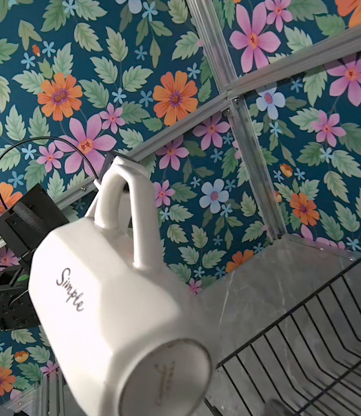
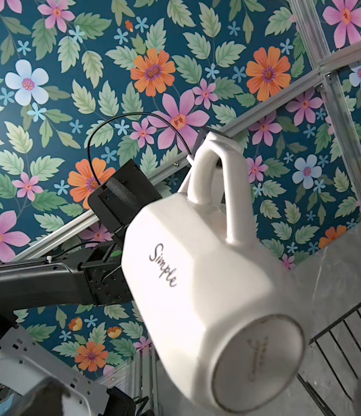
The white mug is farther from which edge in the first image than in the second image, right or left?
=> Right.
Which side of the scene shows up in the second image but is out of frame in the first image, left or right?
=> Left.
